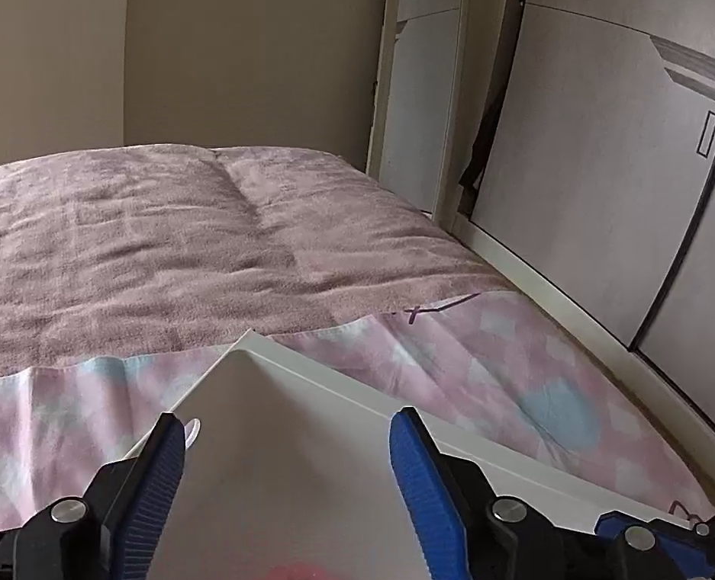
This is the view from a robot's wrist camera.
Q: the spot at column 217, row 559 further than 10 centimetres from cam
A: Yes
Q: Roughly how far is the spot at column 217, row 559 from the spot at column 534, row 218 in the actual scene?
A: ~171.6 centimetres
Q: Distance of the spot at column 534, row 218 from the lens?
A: ~170.9 centimetres
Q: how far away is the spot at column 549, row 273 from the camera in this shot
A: ~168.9 centimetres
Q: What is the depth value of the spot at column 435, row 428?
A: ~22.8 centimetres
